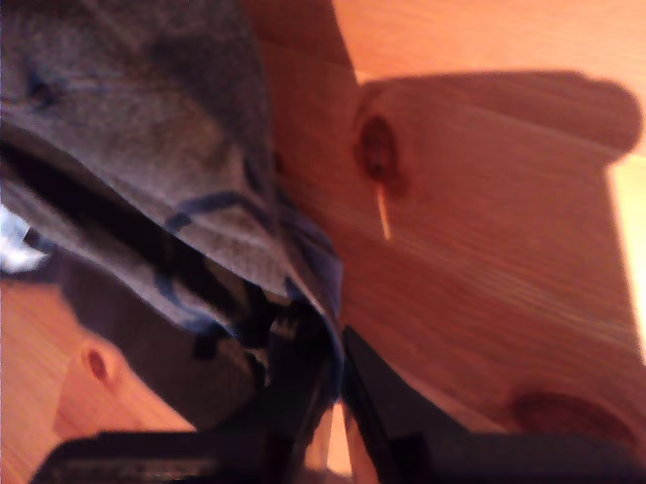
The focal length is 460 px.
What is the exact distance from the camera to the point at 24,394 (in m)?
0.278

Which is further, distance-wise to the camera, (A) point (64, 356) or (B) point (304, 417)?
(A) point (64, 356)

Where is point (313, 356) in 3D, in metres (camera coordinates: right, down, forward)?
(-0.004, 0.027, 0.108)

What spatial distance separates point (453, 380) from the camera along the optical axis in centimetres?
15.8

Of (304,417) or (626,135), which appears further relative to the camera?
(626,135)

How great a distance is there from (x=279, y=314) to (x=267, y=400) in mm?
78

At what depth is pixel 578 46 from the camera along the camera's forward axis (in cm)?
13.8

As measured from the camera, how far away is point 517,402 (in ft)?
0.488

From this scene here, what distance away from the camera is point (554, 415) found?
5.66 inches

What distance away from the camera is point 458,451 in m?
0.055

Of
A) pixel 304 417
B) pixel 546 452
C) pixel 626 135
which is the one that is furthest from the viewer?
pixel 626 135

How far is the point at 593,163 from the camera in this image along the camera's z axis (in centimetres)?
13.7

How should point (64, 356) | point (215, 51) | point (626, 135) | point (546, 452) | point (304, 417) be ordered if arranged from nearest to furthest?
1. point (546, 452)
2. point (304, 417)
3. point (626, 135)
4. point (215, 51)
5. point (64, 356)

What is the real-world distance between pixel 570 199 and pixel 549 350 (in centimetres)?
4.7

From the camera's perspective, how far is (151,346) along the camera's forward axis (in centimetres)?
21.1

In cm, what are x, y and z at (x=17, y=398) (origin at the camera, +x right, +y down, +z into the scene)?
(-19.1, 9.7, 28.2)

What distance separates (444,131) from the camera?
0.157 metres

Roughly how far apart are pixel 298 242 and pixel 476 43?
3.46 inches

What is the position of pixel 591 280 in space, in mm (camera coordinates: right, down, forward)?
(78, 12, 138)

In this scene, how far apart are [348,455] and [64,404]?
0.582 ft

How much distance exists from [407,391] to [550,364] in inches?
2.94

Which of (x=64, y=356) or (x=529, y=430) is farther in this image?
(x=64, y=356)
